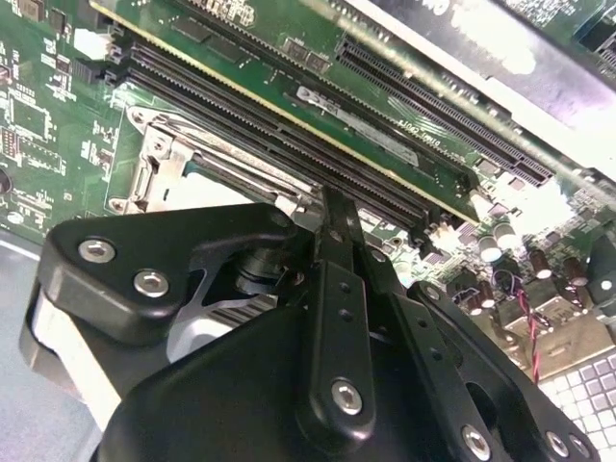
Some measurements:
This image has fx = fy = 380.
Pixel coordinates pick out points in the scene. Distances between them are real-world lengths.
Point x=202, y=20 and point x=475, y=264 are 0.157 meters apart.
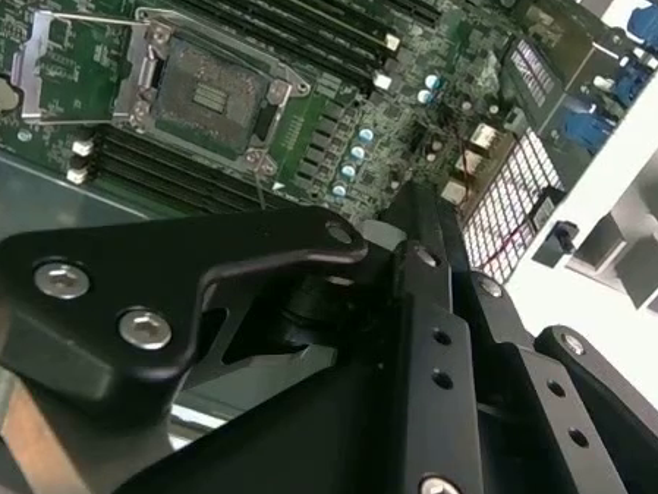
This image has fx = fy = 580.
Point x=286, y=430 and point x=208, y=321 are 0.029 meters apart.
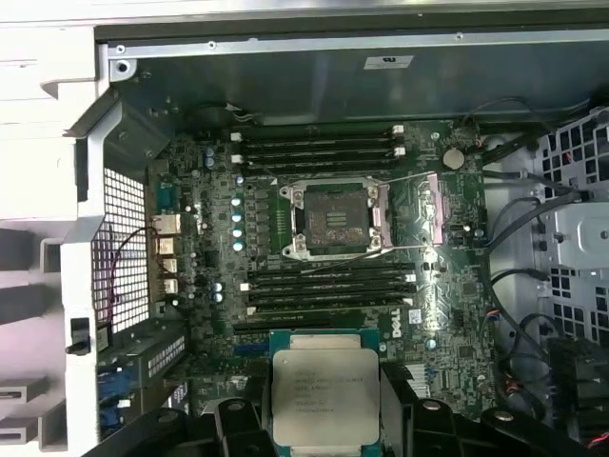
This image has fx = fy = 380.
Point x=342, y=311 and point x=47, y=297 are 0.281 meters apart.
